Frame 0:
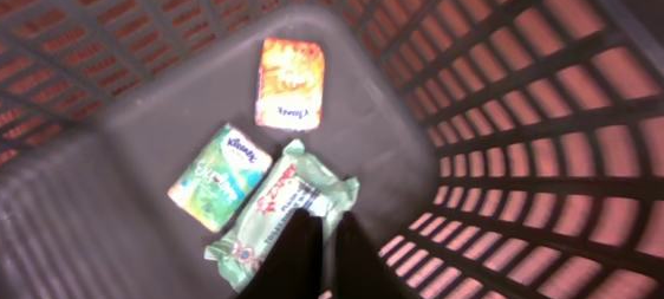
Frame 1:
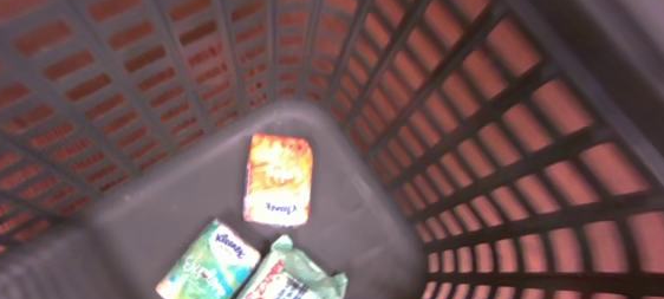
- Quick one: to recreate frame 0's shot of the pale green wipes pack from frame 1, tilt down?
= yes
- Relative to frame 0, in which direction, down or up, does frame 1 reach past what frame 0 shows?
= up
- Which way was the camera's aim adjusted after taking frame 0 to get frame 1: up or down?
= up
